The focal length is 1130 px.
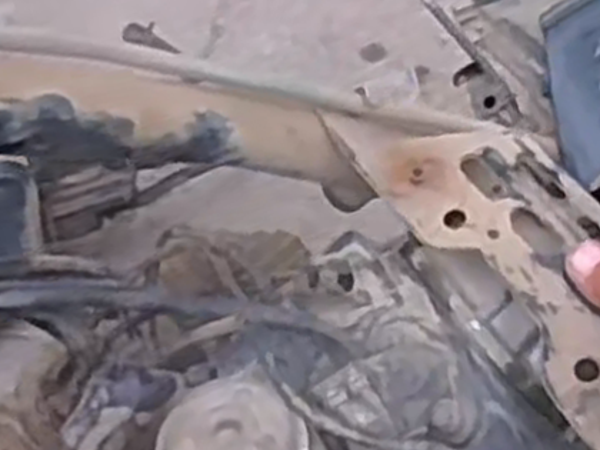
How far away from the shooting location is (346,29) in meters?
1.116

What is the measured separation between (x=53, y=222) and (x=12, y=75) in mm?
496

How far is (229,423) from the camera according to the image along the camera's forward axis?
1.477 ft

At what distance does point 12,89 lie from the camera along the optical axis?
469 millimetres

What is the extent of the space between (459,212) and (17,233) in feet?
1.678

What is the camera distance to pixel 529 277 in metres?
0.503

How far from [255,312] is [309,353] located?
0.035 meters

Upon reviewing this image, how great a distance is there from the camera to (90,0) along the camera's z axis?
1.201m

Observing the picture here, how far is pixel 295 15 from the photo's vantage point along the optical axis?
1.142m

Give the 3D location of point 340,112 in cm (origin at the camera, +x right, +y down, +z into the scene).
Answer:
(2.1, -5.7, 57.1)

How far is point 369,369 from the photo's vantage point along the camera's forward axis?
48.8 centimetres

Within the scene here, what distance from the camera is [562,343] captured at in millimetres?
485

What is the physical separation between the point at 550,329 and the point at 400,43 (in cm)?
64.4

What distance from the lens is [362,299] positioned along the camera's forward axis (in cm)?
54.2

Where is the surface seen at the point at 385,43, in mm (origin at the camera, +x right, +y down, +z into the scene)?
(83, -176, 1094)

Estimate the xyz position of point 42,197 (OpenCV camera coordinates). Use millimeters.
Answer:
(-204, -23, 957)
